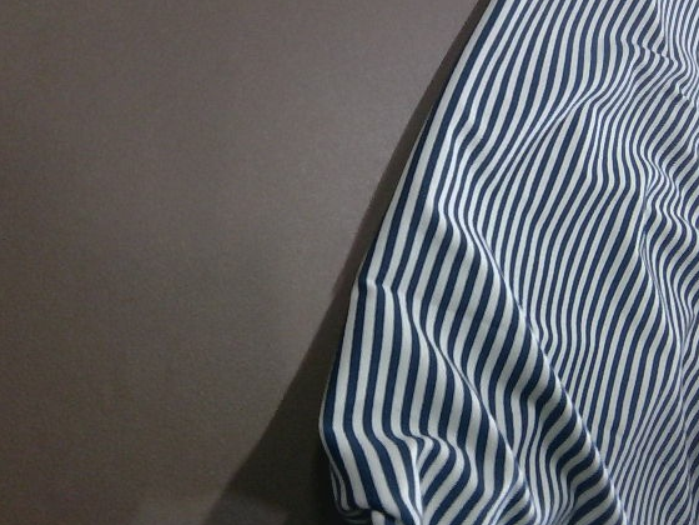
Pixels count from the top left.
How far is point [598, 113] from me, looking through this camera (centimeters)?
26.1

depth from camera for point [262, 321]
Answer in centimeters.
17.6

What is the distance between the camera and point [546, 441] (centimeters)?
21.0

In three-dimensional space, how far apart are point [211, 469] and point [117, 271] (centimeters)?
6.1

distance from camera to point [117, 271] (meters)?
0.156

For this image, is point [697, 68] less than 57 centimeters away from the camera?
Yes

